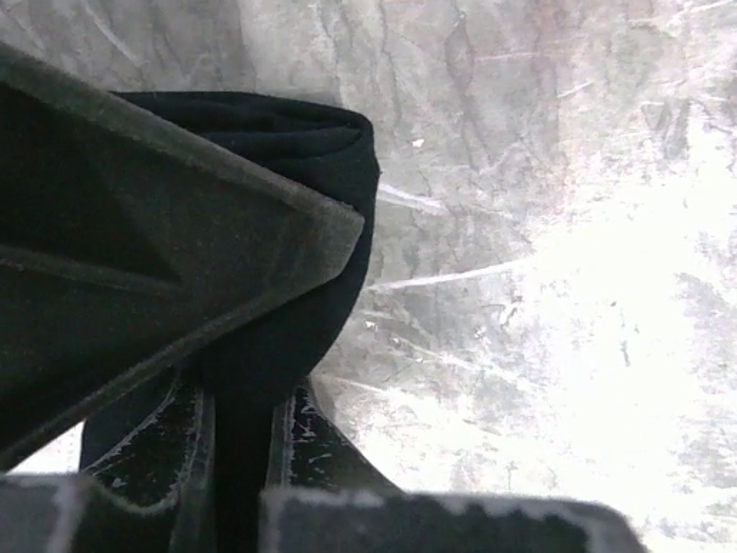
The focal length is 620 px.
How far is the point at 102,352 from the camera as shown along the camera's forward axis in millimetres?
90

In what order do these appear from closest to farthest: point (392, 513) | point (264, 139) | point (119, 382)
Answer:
point (392, 513) < point (119, 382) < point (264, 139)

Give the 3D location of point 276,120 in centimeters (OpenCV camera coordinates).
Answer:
(-2.0, -3.3, 13.1)

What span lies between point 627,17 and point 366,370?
0.10 meters

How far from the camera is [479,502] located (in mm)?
34

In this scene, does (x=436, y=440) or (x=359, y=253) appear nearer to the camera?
(x=359, y=253)

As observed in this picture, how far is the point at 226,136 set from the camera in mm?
125

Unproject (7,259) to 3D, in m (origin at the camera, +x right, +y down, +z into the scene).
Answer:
(-0.047, -0.002, 0.075)

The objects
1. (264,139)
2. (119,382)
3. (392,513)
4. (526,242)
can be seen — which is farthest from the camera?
(526,242)

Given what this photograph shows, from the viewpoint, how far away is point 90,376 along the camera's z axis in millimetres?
90

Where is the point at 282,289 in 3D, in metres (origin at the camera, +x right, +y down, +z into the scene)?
(-0.016, 0.002, 0.108)

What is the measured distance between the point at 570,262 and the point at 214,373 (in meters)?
0.09

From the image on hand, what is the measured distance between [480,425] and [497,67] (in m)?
0.09

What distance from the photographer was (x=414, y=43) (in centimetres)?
13.6

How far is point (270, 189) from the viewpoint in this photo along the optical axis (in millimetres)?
99

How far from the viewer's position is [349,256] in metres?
0.12

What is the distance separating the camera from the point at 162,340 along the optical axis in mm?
96

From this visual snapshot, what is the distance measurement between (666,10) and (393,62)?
55mm

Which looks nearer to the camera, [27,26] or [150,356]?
[150,356]

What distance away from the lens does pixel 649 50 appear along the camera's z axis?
0.449ft

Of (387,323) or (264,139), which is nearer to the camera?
(264,139)

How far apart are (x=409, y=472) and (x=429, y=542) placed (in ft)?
0.46

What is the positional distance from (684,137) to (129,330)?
121 millimetres
